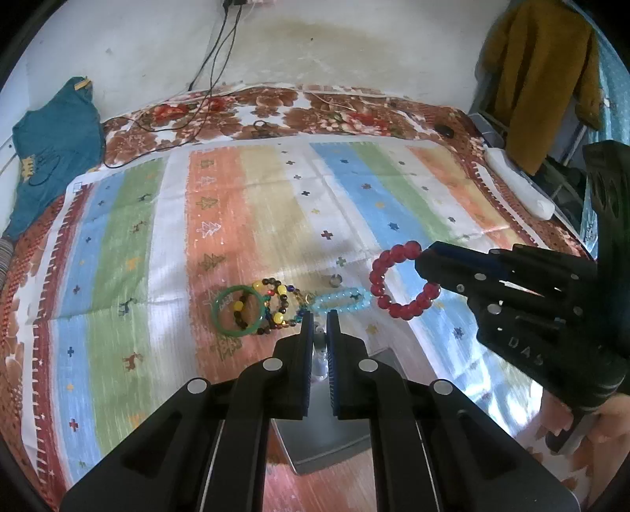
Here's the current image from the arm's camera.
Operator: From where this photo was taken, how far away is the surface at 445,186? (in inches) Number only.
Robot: 23.9
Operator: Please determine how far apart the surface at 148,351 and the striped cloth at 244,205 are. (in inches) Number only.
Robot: 11.6
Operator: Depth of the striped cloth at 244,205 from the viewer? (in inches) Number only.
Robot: 16.5
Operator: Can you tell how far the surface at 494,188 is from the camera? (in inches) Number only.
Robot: 27.1
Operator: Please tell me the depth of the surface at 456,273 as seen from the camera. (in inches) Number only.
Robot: 4.9
